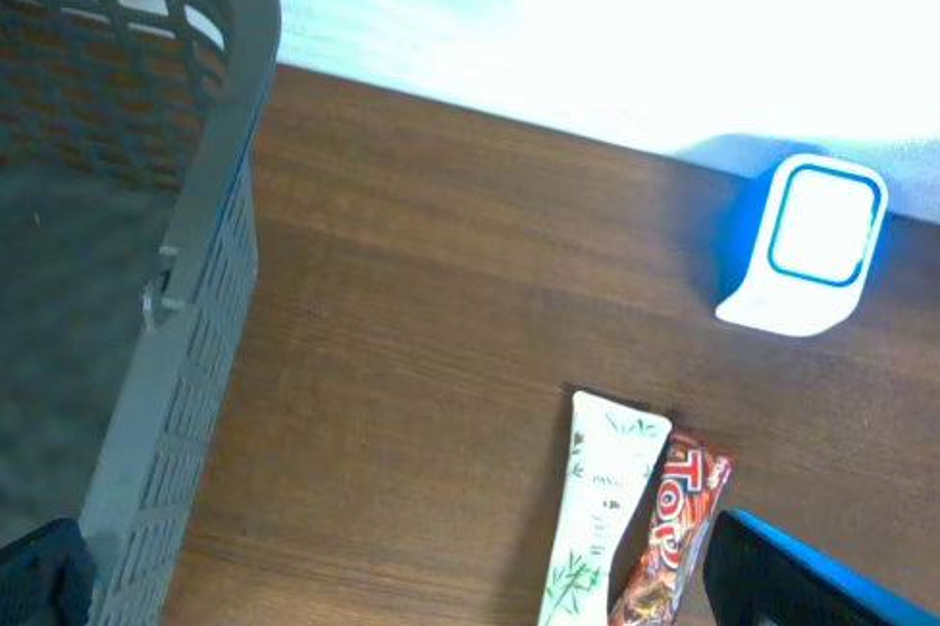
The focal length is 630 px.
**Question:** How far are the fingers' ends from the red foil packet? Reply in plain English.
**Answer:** Straight-line range from the fingertips to the red foil packet: 44.5 centimeters.

